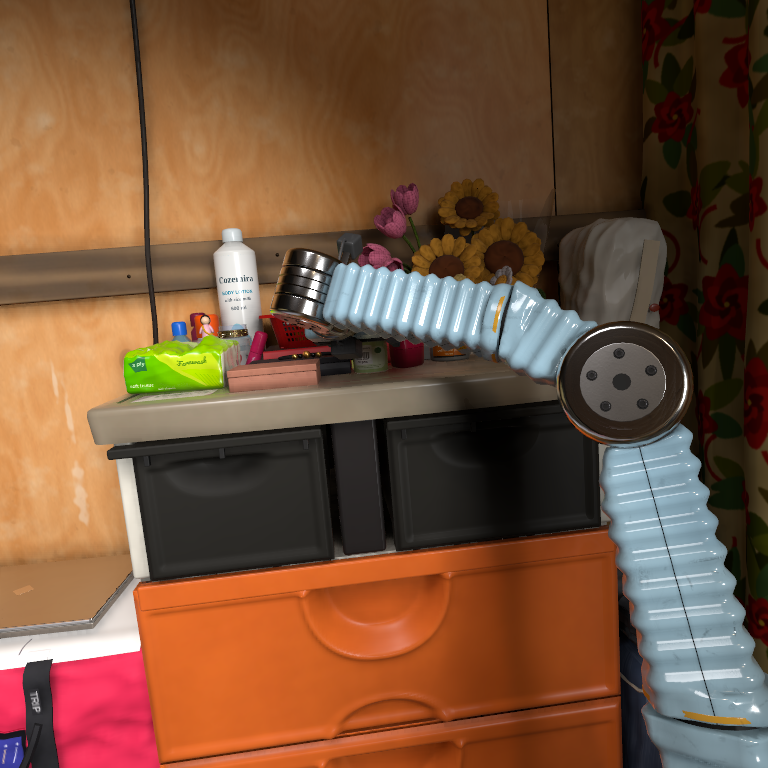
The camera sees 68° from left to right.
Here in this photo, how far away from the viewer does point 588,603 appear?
29.33 inches

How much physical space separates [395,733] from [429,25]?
117.2 cm

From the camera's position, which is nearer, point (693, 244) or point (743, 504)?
point (743, 504)

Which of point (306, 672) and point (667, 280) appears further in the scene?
point (667, 280)

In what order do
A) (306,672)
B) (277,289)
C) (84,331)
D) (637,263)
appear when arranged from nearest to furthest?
1. (277,289)
2. (306,672)
3. (637,263)
4. (84,331)

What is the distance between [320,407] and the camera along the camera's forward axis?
26.29 inches

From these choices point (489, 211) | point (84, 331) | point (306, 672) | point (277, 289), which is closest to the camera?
point (277, 289)

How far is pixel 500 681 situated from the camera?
2.451 feet

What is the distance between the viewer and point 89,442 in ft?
3.601

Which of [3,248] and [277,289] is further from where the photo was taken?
[3,248]

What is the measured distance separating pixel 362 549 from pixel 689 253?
809mm

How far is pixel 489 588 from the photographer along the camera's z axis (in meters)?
0.728

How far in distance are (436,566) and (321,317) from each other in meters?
0.352

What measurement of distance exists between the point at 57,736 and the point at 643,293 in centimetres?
111.7

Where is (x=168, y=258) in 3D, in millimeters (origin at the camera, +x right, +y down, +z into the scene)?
(-393, -229, 1036)

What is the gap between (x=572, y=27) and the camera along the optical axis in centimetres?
108.5

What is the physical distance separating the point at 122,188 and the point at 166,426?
1.988 ft

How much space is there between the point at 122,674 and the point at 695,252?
1165 millimetres

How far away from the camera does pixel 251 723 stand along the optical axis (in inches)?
28.36

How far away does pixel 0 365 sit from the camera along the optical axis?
1063mm

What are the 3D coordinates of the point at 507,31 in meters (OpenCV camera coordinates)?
(0.234, -0.667, 1.074)

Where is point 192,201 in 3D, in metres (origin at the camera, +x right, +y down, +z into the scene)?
(-0.357, -0.340, 1.059)

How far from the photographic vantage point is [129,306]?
107.2cm
